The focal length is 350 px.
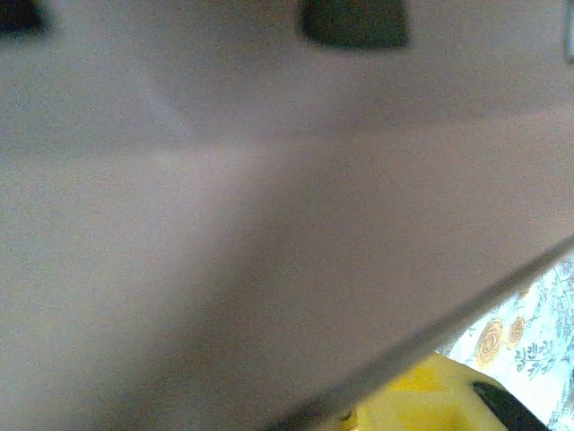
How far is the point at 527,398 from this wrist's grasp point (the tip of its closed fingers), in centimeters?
32.6

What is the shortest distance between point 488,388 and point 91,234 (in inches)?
3.75

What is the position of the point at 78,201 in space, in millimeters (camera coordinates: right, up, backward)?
(-53, 4, -87)

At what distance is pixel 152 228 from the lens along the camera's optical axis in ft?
0.318

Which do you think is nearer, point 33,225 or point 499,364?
point 33,225

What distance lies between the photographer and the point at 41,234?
0.274 feet

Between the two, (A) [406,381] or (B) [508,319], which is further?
(B) [508,319]

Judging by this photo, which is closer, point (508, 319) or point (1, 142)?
point (1, 142)

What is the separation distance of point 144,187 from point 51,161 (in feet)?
0.072

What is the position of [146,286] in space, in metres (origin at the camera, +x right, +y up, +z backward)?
(-0.040, -0.020, -0.098)

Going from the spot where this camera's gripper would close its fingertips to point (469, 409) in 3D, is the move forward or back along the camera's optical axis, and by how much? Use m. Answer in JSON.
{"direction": "back", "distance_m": 0.039}

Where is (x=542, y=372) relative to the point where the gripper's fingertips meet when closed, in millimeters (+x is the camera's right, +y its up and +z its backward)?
(230, -109, -224)

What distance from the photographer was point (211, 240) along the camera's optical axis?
0.105 metres

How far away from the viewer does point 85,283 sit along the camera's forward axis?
0.090 m

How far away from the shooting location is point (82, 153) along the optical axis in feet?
0.282

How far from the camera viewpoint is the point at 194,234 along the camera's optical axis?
0.103 metres

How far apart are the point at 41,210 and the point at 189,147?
1.56 inches

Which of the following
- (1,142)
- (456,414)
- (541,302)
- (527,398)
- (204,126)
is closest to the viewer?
(456,414)

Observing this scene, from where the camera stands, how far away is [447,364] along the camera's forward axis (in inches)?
2.70

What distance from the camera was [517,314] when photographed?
25.8 cm

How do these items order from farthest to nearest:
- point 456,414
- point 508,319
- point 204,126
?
point 508,319 > point 204,126 > point 456,414

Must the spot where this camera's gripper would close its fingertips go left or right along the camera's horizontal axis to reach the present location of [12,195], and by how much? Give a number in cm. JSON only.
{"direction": "left", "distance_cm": 6.5}

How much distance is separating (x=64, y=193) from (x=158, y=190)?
2.2cm

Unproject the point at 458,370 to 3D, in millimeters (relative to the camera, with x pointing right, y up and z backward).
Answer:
(32, -30, -67)

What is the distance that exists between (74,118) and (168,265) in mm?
45

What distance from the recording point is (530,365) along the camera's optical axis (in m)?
0.296
